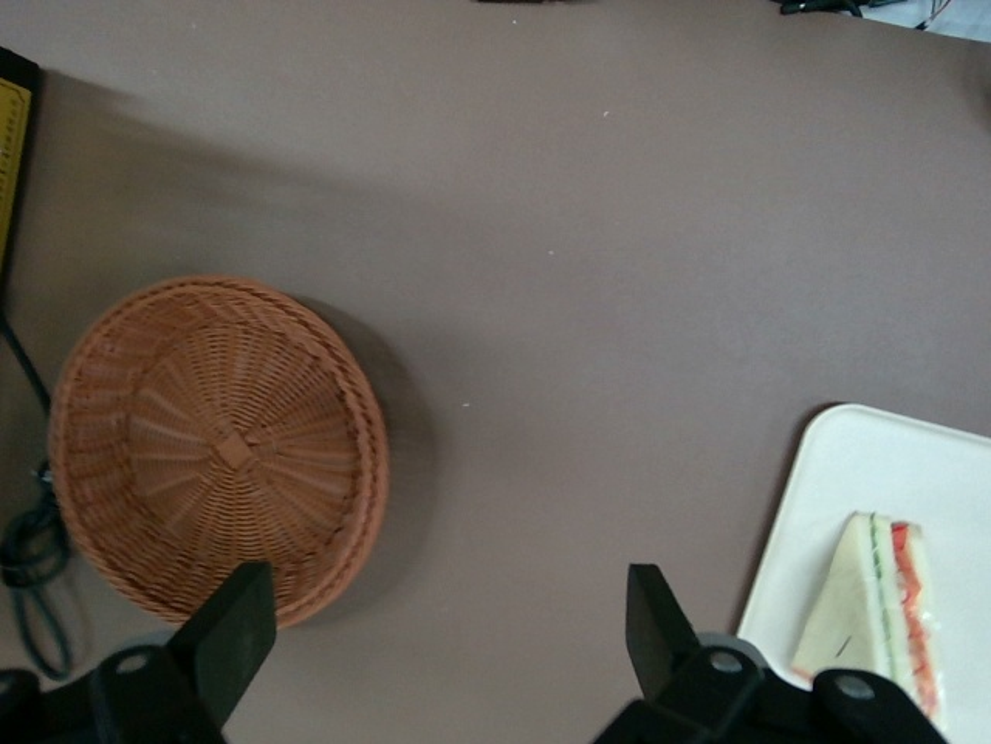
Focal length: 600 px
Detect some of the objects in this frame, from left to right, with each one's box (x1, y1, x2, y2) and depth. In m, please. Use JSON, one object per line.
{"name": "brown wicker basket", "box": [50, 276, 389, 626], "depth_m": 0.515}
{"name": "white tray", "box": [737, 405, 991, 744], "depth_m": 0.460}
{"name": "sandwich", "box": [793, 513, 943, 727], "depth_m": 0.412}

